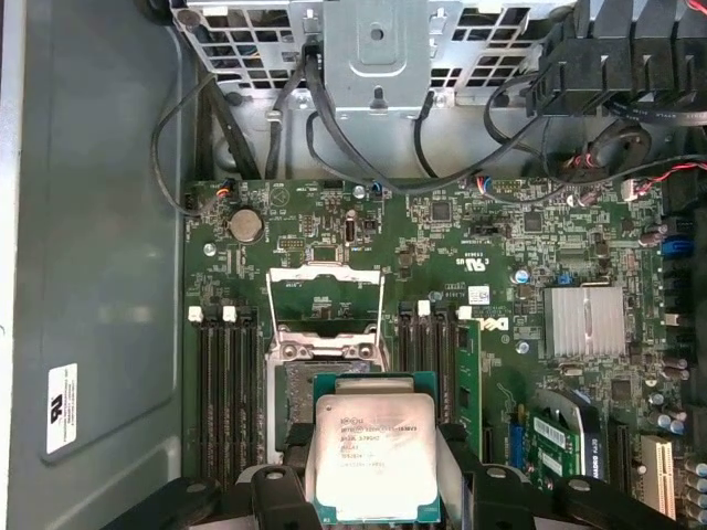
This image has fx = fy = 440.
comparing the coin battery and the finned silver heatsink, the one that's actually smaller is the coin battery.
In this picture, the green board seen at <497, 232> is positioned, with respect to the coin battery, to the right.
In this shot, the vertical image direction of the green board seen at <497, 232> with respect to the perforated metal cage is down.
Along the camera's depth axis, the coin battery relative to the chip is farther.
Which way the finned silver heatsink moves to reach the cover seen at <325, 272>, left or right in the image: left.
To place the green board seen at <497, 232> at the perforated metal cage, the robot would have to move it horizontally to the left in the image.
From the chip seen at <376, 447>, the spot where the green board seen at <497, 232> is lies, in the camera's frame, 8.0 centimetres right, 8.5 centimetres up and 11.2 centimetres forward.
